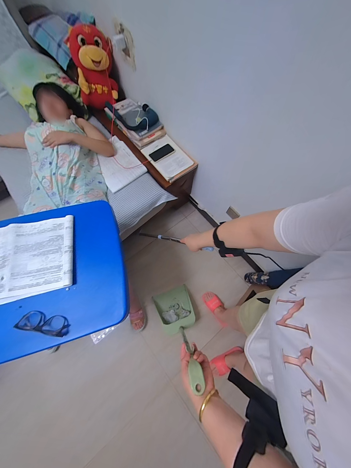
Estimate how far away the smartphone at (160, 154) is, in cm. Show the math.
Edges: (151, 159), (172, 147)
Physical size across the line of sight ≈ 15.4 cm
Apparent size = sqrt((172 - 151)^2 + (159 - 147)^2) = 24 px
Focal length ≈ 160 px
Depth = focal length * physical size / apparent size = 160 * 15.4 / 24 = 102.7 cm
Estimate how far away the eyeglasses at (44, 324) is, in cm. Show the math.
Edges: (18, 321), (69, 331)
Physical size across the line of sight ≈ 15.7 cm
Apparent size = sqrt((69 - 18)^2 + (331 - 321)^2) = 52 px
Depth = focal length * physical size / apparent size = 160 * 15.7 / 52 = 48.3 cm
